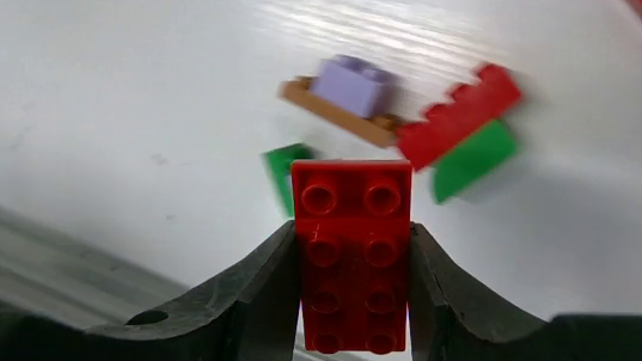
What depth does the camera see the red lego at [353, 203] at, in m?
0.133 m
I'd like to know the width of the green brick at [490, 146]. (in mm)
18 mm
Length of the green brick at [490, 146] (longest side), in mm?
45 mm
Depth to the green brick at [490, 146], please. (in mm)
220 mm
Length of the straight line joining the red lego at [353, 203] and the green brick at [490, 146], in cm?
10.8 cm
